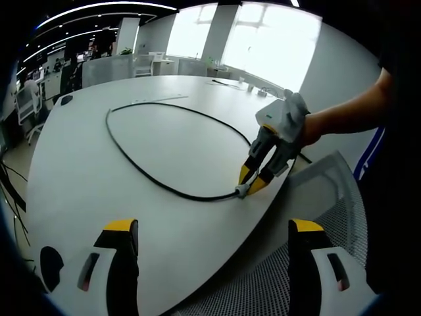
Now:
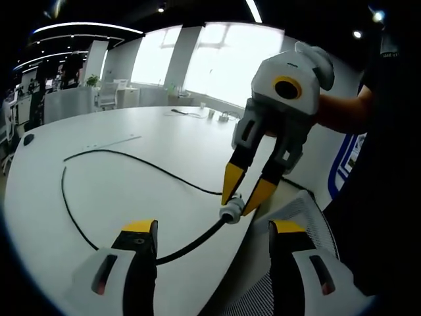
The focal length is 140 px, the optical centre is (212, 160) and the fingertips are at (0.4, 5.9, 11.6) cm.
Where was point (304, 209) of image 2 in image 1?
[336, 165]
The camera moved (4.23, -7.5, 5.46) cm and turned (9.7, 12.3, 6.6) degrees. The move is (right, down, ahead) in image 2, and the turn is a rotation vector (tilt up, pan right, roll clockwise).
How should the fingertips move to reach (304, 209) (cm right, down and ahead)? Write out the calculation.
Same point in image 1: (336, 165)
Lens distortion: too large to triangulate
Estimated depth ≈ 22.4 cm
Right of the camera ≈ 18.6 cm
Down from the camera ≈ 10.0 cm
From the fingertips = (right, down, depth) - fingertips = (18.6, 10.0, 22.4) - (0.4, 5.9, 11.6) = (18.2, 4.1, 10.8) cm
Between the fingers? no
